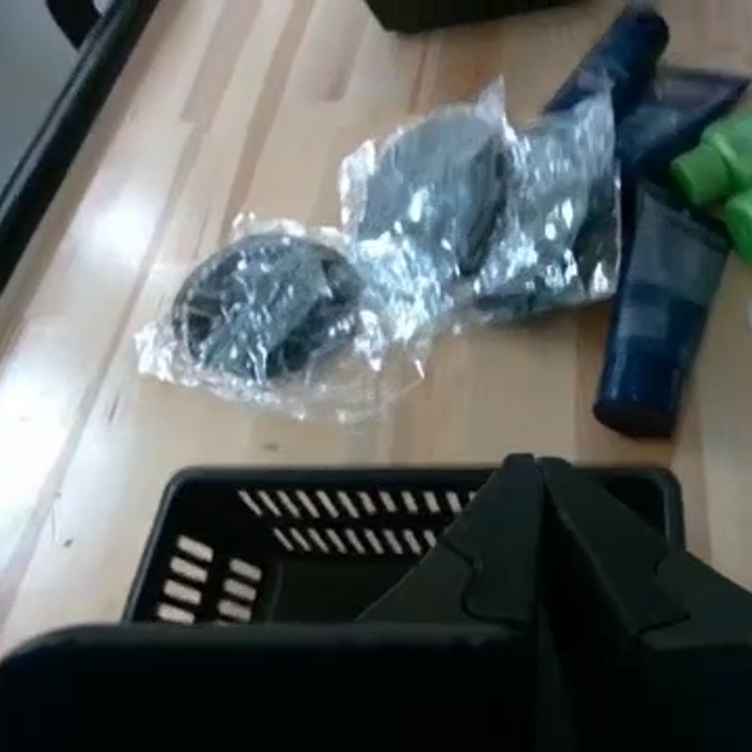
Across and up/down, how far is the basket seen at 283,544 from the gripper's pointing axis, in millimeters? 78 millimeters left, 79 millimeters down
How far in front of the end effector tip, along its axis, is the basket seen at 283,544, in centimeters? 10.7 centimeters
